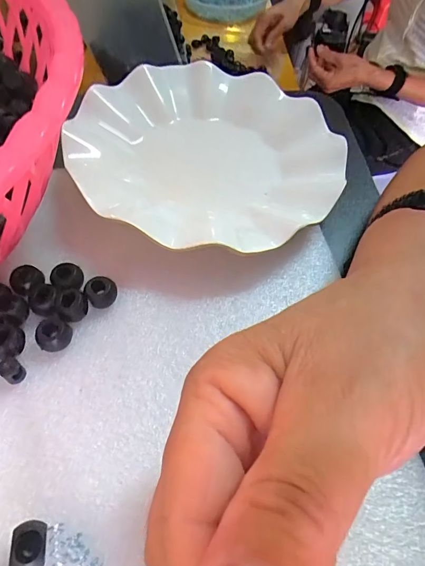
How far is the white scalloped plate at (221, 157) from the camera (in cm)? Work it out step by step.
Edges: (61, 143), (347, 157)
Real size ≈ 21.5 cm
Size in the image = √((347 − 61)² + (157 − 143)²) = 286 px
Focal length ≈ 390 px
Distance from the camera = focal length × real size / size in the image = 390 × 21.5 / 286 = 29.3 cm
